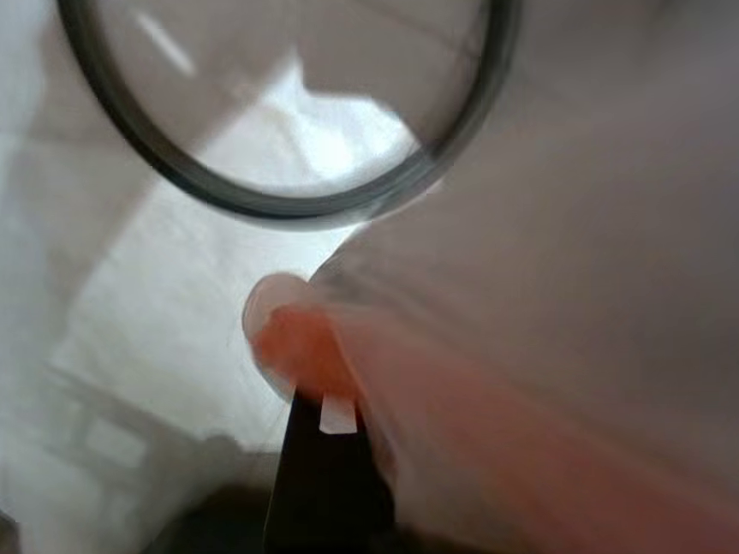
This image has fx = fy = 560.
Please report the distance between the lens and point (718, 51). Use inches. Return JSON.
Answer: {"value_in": 10.4}
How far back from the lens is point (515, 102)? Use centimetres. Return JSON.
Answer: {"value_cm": 32.0}
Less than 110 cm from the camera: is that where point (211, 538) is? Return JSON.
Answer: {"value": true}
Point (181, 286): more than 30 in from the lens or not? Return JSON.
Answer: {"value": false}
